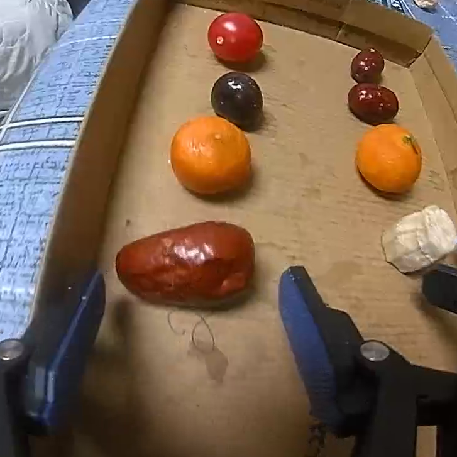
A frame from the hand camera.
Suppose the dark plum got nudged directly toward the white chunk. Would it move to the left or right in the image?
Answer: Right.
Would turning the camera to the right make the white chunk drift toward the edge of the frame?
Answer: No.
